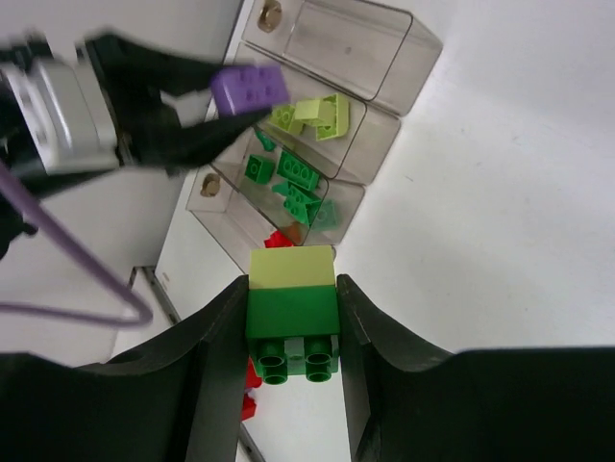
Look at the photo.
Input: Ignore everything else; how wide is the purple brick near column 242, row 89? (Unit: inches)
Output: Roughly 1.4 in
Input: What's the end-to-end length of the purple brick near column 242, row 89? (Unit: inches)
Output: Roughly 2.3 in
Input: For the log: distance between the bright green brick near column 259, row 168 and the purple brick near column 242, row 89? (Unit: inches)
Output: Roughly 8.2 in
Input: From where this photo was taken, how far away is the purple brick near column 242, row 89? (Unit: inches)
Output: Roughly 11.5 in
